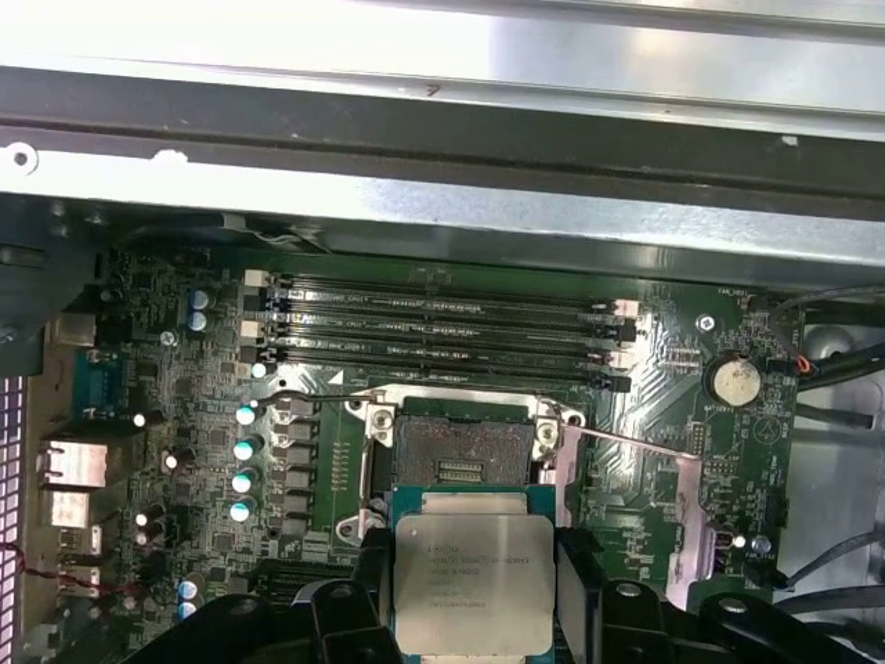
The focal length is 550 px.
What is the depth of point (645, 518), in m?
0.239
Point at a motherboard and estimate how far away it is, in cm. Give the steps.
Location: (284, 388)
Edges: (108, 448), (788, 448)
Span in the image = 788 - 108 = 680 px
Physical span ~ 28.4 cm
Depth = focal length * physical span / span in the image = 550 * 28.4 / 680 = 23.0 cm
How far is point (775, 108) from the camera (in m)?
0.251
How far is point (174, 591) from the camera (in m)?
0.240
